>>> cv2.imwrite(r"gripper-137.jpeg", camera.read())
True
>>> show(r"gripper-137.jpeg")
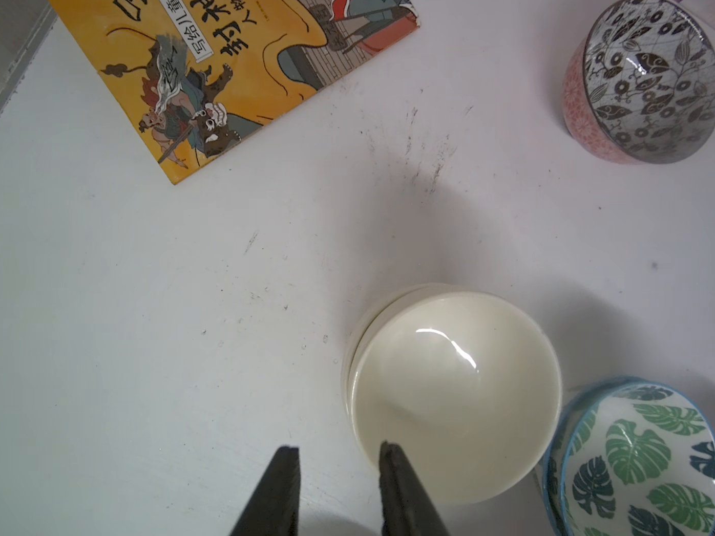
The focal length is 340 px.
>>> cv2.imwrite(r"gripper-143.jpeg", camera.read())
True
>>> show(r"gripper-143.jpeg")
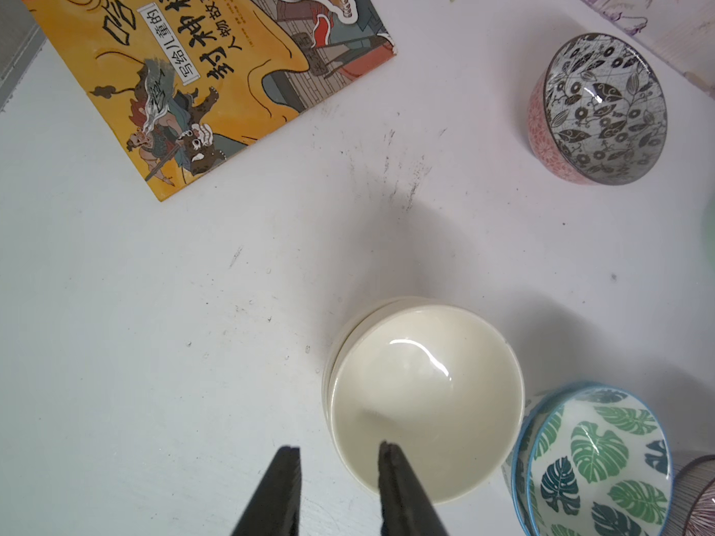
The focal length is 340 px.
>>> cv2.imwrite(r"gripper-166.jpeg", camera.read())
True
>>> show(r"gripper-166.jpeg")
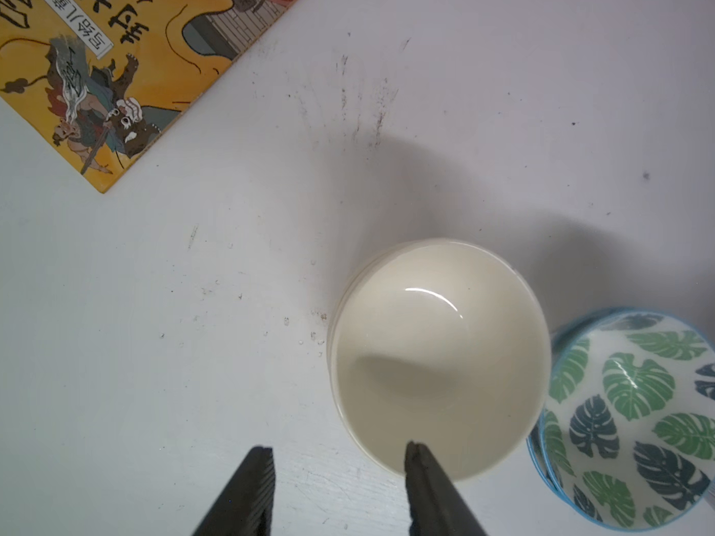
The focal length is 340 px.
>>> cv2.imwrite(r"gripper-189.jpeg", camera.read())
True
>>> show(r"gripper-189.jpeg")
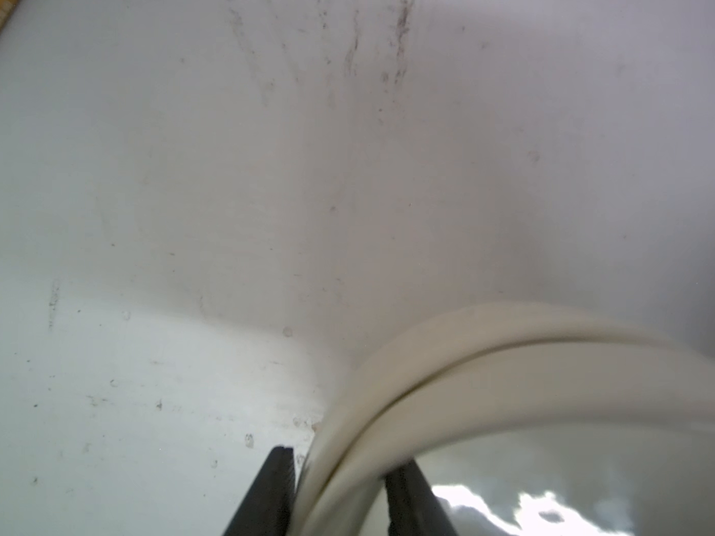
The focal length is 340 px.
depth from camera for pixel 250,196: Approximately 0.121 metres.
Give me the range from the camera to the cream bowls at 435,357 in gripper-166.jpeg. Approximately 0.224 metres.
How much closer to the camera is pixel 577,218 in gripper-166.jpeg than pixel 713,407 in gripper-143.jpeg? 0.086 metres.
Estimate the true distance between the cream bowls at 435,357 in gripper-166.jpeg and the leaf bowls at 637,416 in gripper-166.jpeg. Approximately 0.152 metres.
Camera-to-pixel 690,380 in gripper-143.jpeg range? Approximately 0.357 metres.
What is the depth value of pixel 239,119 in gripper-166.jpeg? Approximately 0.243 metres.
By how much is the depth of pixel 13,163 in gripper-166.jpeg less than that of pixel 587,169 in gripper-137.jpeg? 0.087 metres.
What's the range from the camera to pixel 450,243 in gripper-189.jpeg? Approximately 0.127 metres.
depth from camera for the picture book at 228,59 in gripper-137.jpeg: Approximately 0.246 metres.
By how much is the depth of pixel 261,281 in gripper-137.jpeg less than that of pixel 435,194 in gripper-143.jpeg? 0.053 metres.
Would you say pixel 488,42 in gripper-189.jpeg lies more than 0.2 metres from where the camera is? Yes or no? No.
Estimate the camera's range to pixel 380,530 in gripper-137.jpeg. Approximately 0.261 metres.
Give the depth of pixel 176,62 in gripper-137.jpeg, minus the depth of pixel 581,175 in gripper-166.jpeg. -0.039 metres.
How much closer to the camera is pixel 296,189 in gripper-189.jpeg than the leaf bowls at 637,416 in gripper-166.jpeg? 0.127 metres.
